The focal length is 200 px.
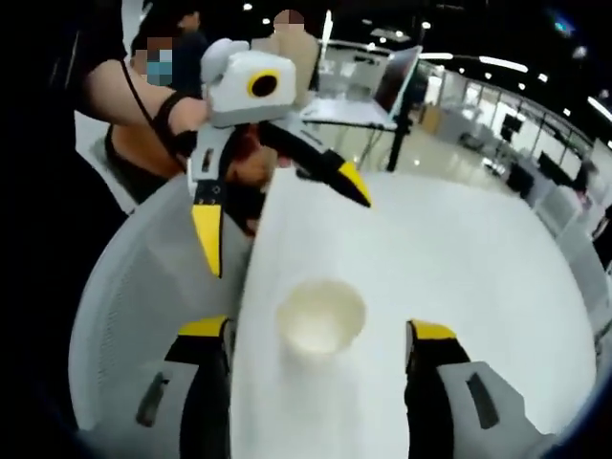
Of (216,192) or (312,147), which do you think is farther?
(312,147)

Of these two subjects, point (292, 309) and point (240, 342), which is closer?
point (292, 309)

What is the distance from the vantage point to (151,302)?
6.28 inches

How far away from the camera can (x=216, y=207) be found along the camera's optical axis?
0.425 feet

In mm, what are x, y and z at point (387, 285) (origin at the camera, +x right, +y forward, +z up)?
(114, 305, -85)

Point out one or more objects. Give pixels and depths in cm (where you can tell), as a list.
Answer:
- screen [397,76]: 41.7 cm
- white chair [124,306]

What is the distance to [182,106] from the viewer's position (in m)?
0.163

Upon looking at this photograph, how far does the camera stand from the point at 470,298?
0.280 m

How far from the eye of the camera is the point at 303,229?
1.259ft

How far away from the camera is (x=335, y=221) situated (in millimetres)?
407

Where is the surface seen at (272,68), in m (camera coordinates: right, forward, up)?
(-0.036, 0.121, 0.132)

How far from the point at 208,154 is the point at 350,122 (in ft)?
1.449

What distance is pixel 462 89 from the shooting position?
3.281 meters

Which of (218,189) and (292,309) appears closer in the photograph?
(218,189)

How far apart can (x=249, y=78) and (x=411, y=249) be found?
375 mm

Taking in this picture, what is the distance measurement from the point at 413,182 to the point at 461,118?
17.051ft

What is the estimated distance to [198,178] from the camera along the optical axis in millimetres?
132

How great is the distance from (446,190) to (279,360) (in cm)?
64.9
